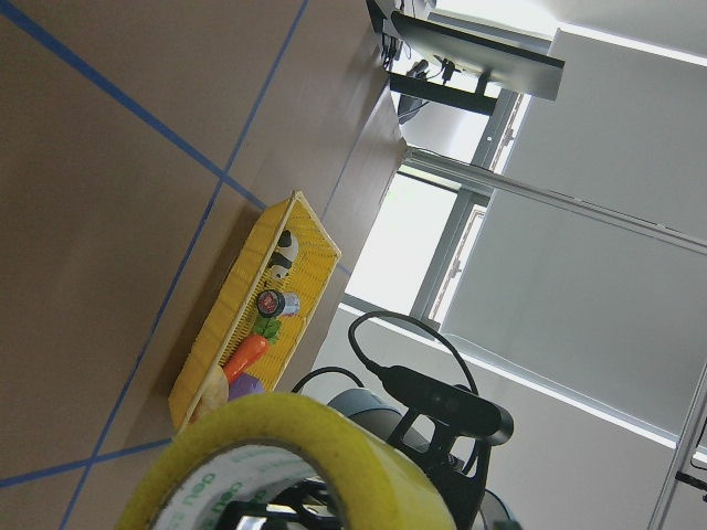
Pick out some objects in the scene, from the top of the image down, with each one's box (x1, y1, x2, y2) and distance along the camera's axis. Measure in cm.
- black monitor: [390, 12, 564, 100], 95.2 cm
- yellow basket: [169, 191, 340, 431], 73.3 cm
- panda toy: [267, 230, 299, 280], 86.0 cm
- small jar: [256, 289, 300, 318], 89.2 cm
- orange toy carrot: [223, 335, 270, 384], 89.4 cm
- beige toy potato: [190, 367, 229, 423], 77.3 cm

